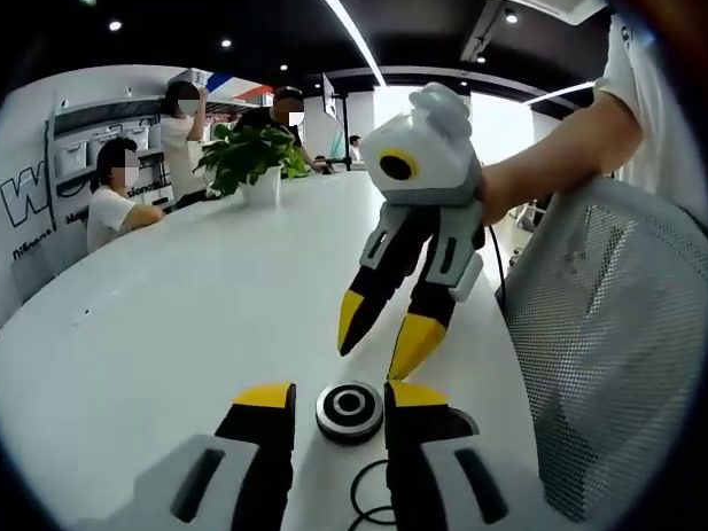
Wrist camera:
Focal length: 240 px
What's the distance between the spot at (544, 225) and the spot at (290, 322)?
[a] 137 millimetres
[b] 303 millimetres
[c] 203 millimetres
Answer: [b]
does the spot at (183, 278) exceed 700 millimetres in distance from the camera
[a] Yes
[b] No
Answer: [b]
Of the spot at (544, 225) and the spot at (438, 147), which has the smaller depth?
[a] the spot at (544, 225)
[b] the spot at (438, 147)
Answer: [b]
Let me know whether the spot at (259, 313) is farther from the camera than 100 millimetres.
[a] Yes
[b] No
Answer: [a]
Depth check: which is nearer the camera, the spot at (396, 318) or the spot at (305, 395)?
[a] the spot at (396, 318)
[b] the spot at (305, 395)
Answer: [b]
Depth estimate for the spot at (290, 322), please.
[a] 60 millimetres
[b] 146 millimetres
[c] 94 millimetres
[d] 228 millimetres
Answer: [d]
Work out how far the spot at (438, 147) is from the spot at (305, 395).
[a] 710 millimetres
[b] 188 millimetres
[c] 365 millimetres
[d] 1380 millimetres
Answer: [b]
